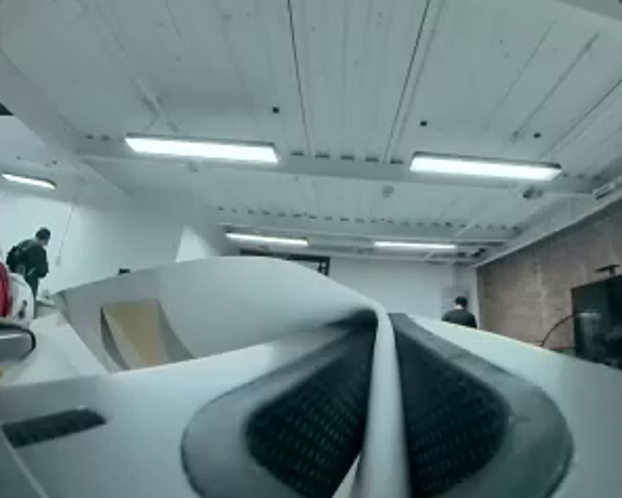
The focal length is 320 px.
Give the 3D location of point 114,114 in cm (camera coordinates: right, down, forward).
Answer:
(-190.3, -113.6, 269.2)

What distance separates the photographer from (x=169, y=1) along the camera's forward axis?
142.0 cm

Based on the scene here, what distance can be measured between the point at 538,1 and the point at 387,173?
2.067 m

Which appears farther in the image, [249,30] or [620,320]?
[620,320]

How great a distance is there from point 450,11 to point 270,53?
1123 millimetres

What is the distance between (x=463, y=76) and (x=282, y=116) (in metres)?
1.423

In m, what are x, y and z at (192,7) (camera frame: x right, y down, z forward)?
(-0.745, -1.289, 1.456)

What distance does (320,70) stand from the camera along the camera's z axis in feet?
6.003

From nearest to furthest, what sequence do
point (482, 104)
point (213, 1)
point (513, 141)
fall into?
point (213, 1)
point (482, 104)
point (513, 141)

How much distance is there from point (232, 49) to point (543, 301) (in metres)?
4.612

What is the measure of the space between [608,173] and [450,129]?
2.077m

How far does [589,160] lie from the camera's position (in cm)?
230.3

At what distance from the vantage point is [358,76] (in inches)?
71.91

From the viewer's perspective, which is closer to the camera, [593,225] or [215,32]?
[215,32]

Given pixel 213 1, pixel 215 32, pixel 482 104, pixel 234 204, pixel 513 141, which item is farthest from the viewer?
pixel 234 204

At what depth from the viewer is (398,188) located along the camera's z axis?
137.09 inches

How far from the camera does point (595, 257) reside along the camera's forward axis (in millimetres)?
2697

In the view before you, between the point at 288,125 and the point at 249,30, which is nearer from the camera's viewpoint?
the point at 249,30

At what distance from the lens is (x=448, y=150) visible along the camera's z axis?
253.9 cm

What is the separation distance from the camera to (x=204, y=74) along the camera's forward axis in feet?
6.612

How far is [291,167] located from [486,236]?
348.4 centimetres

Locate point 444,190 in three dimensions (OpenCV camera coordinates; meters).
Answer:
(1.529, -0.639, 3.404)

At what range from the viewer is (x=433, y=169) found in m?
2.139
